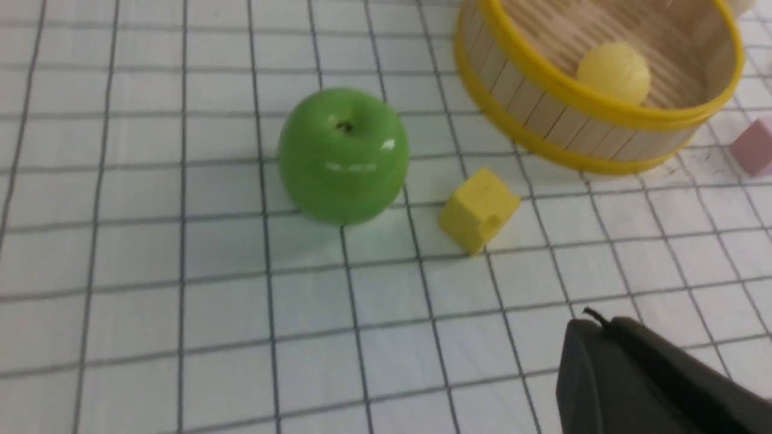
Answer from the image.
Operator: Which side edge of the image is the green apple not nearer to than the yellow cube @ column 480, row 205, left or right?
A. right
B. left
Robot: A.
Operator: In Hebrew reading order, which of the green apple or the pink cube @ column 751, row 146 would be read last?
A. the green apple
B. the pink cube
Robot: A.
Operator: By the rule that equal-sized things look smaller with distance, which of two equal-sized objects at these positions would seem largest, the pink cube @ column 751, row 146 or the green apple?
A. the green apple
B. the pink cube
Robot: A.
Operator: The pink cube @ column 751, row 146 should sit in the middle of the final image. Adding canvas is not allowed, only trimming: which side, left or right?
A. right
B. left
Robot: B.
